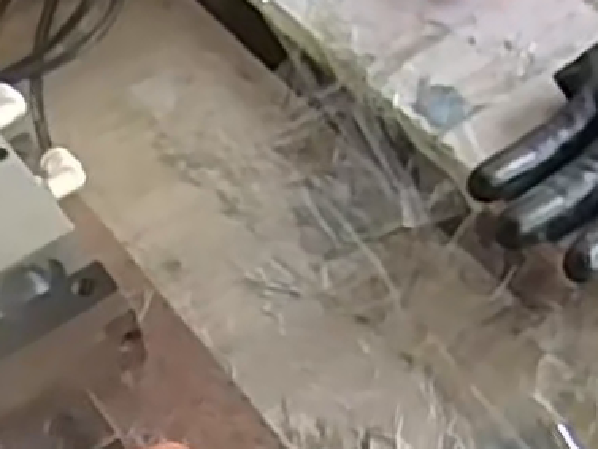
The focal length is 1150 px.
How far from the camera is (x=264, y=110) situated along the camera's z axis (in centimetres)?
56.6

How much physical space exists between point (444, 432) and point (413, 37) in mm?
205

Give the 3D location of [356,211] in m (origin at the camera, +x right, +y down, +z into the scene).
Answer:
(0.026, -0.006, 0.517)

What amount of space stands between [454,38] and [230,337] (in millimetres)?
188

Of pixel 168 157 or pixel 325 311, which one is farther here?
pixel 168 157

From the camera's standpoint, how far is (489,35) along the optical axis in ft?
1.838

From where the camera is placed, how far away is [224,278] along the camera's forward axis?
0.508 meters

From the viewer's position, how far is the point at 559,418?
0.445 meters

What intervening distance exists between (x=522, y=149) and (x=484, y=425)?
120 mm

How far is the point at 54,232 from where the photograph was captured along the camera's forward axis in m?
0.465

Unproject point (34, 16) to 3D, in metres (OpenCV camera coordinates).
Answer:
(-0.144, -0.113, 0.627)

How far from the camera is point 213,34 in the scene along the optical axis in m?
0.595

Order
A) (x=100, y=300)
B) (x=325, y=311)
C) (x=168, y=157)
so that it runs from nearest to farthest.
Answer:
(x=100, y=300) → (x=325, y=311) → (x=168, y=157)

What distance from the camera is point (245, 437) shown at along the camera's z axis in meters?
0.444

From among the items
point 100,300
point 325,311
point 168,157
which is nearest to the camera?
point 100,300

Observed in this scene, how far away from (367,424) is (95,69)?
242mm

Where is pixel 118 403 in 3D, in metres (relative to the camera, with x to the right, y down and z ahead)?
(-0.070, 0.070, 0.455)

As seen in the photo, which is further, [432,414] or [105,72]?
[105,72]

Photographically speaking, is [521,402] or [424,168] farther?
[424,168]

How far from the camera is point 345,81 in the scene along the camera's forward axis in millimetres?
554

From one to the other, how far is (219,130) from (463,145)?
0.122 metres

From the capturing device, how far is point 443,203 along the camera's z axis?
19.96 inches

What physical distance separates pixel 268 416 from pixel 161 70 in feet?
0.674
